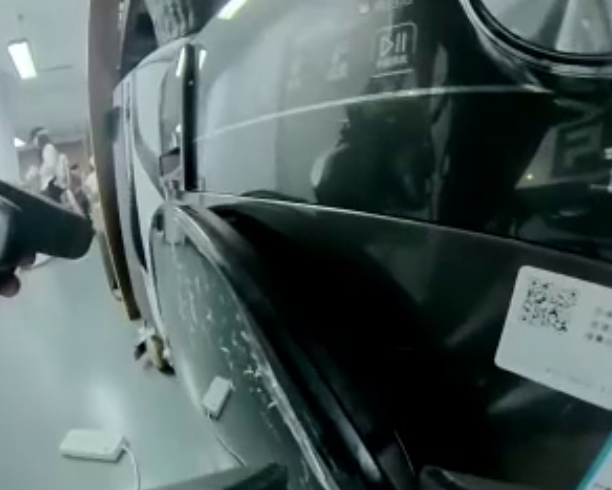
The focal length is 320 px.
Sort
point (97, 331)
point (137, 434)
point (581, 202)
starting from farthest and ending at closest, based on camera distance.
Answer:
point (97, 331)
point (137, 434)
point (581, 202)

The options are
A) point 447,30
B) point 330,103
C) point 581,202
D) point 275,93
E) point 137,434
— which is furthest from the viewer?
point 137,434

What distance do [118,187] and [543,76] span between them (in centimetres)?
127.5

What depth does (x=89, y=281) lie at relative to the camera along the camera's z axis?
93.56 inches

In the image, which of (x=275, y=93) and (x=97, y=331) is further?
(x=97, y=331)

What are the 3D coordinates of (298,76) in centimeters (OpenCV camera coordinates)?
(-0.5, -7.8, 14.4)

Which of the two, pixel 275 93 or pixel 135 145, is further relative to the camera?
pixel 135 145

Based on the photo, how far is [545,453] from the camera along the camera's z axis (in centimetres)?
6.8

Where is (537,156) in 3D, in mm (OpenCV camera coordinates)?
(59, -26, 70)

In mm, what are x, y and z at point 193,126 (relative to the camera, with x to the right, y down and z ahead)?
(-96, -102, 271)

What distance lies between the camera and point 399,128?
105 mm

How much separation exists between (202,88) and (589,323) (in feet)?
0.912

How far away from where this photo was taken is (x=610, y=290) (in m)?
0.057

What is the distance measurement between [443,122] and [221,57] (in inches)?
7.07

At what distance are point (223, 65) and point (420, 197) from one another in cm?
17.7

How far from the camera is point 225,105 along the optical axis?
8.32 inches

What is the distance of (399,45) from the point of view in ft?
0.328

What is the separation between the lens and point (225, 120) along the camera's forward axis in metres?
0.214

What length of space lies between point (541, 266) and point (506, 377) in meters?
0.037

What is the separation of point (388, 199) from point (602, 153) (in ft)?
0.225

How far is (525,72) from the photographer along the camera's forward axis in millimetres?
67

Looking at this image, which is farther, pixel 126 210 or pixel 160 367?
pixel 160 367

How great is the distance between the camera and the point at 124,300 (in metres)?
1.678
